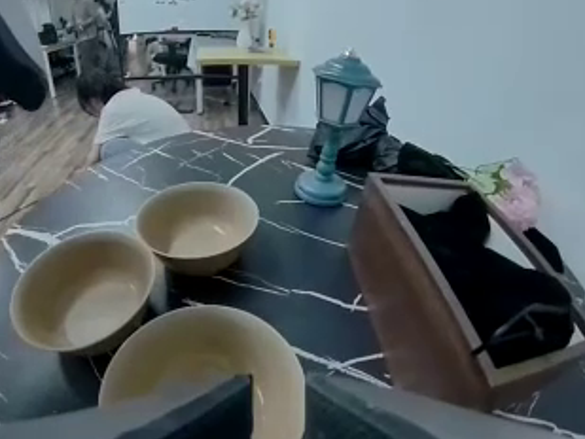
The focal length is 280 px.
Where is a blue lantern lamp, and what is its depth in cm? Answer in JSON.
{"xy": [349, 86], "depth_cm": 27.5}
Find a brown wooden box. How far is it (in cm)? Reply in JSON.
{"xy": [421, 324], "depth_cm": 17.1}
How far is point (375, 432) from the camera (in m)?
0.067
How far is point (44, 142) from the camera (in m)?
2.035
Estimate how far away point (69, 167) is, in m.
1.741
